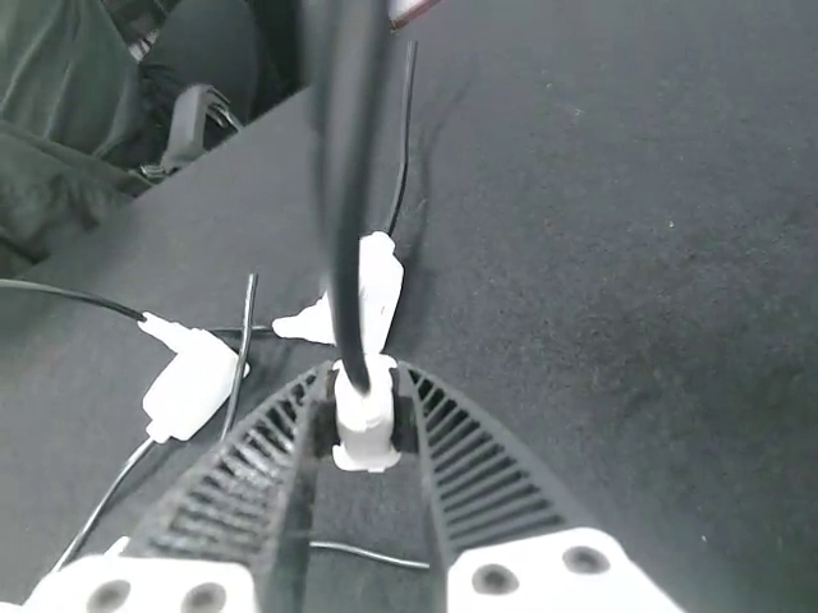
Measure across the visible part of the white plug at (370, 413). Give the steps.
True size: about 1.2 cm
Edges: (336, 413), (394, 413)
Apparent size = 394 - 336 = 58 px
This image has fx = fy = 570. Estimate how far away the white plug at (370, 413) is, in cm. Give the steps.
Distance from the camera = focal length * true size / apparent size = 570 * 1.2 / 58 = 11.8 cm
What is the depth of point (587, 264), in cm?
23.6
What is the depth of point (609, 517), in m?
0.186
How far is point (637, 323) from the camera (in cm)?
21.5
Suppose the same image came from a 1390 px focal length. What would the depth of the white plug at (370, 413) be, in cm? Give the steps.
Distance from the camera = focal length * true size / apparent size = 1390 * 1.2 / 58 = 28.8 cm
